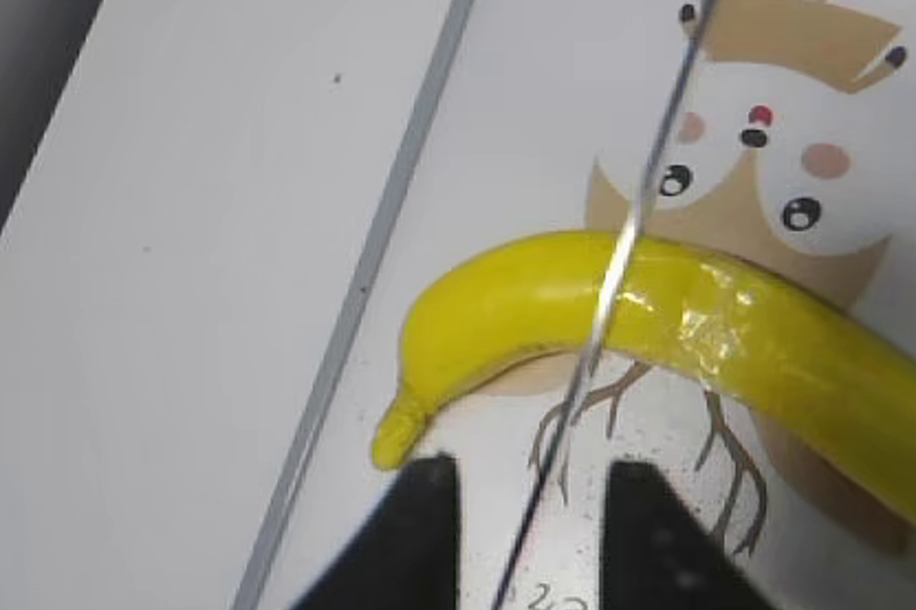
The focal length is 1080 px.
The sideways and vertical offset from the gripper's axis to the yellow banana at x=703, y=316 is 4.7 cm to the right and 4.1 cm down.
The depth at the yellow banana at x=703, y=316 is 28.2 cm.
